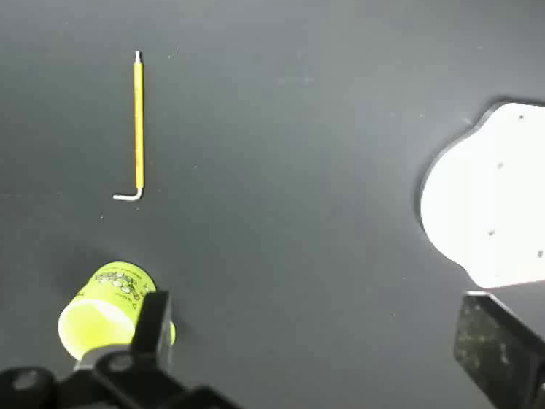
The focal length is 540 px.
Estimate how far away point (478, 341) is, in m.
0.148
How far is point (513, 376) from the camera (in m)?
0.131
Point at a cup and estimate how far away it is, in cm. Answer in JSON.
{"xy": [99, 316], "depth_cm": 53.4}
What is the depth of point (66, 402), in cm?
11.1
